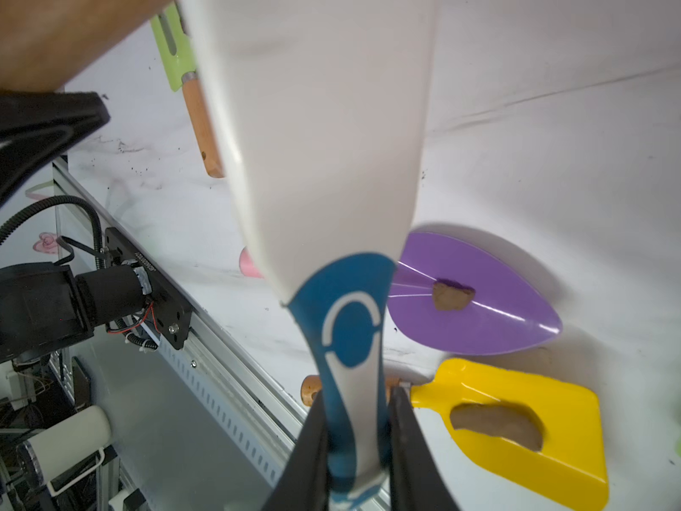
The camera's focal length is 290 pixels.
The spot at (433, 369) and the spot at (401, 404) differ in depth, and the closer of them is the spot at (401, 404).
The spot at (585, 317) and the spot at (283, 432) differ in depth, and the closer of them is the spot at (585, 317).
The spot at (623, 404) and the spot at (645, 116) differ in depth, and the closer of them is the spot at (645, 116).
Looking through the camera, the spot at (138, 291) is about 37.9 cm away.
The actual distance between the spot at (623, 404) and the spot at (283, 432) is close to 28.3 cm.
The segment joining the spot at (645, 116) and the spot at (401, 404) has a length of 15.7 cm.
